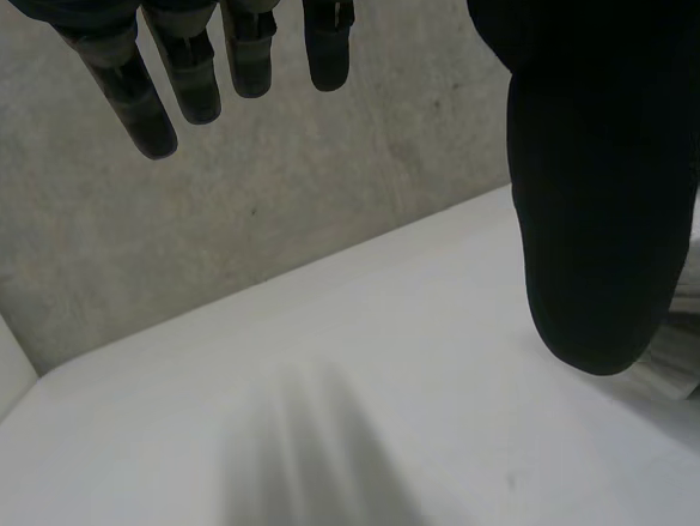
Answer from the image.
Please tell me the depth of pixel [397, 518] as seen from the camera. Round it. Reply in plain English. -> The camera is 23 cm from pixel [397, 518].
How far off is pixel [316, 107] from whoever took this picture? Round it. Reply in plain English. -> 66 cm.
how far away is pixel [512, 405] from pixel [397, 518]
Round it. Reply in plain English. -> Just about 10 cm.
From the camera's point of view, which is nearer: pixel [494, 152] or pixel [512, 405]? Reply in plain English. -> Pixel [512, 405] is in front.
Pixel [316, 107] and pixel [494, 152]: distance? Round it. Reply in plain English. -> I'd say 29 cm.
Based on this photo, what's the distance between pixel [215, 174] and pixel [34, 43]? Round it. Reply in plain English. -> Estimated: 26 cm.
